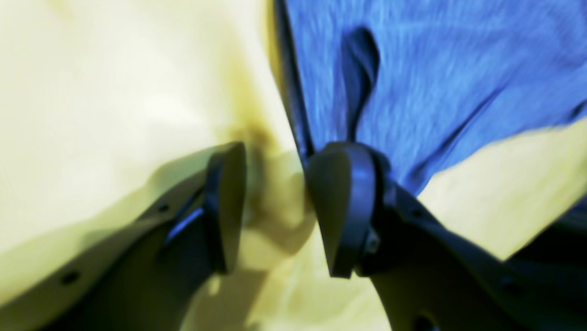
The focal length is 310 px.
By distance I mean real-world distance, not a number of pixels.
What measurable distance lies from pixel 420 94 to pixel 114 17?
0.453 ft

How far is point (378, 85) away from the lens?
141 mm

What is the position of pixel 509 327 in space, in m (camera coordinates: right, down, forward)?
(0.037, 0.027, 0.050)

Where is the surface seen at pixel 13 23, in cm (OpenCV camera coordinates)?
(-6.5, -3.3, 7.2)

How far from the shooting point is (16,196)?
0.08 meters

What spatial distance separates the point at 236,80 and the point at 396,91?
83 millimetres

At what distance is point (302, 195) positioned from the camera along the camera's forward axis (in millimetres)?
132

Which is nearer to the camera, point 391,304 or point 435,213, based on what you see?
point 391,304

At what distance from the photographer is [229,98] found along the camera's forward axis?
0.10m

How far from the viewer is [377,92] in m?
0.14

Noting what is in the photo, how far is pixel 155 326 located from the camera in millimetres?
70

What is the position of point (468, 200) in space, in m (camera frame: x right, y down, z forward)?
(0.134, 0.027, 0.231)

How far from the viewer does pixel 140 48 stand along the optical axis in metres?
0.09

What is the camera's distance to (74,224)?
0.09 metres

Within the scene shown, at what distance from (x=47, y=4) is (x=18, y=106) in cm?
2.5

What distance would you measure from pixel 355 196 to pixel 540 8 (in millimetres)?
249

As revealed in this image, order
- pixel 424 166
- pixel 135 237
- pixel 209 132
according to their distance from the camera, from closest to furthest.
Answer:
pixel 135 237 → pixel 209 132 → pixel 424 166

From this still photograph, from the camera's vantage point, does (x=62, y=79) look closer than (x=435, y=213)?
Yes

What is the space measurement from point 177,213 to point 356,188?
4.7 cm

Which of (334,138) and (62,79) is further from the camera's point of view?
(334,138)

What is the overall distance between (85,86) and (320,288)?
0.428 ft

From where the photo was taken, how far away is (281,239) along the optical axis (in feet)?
0.43

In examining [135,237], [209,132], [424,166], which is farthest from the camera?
[424,166]
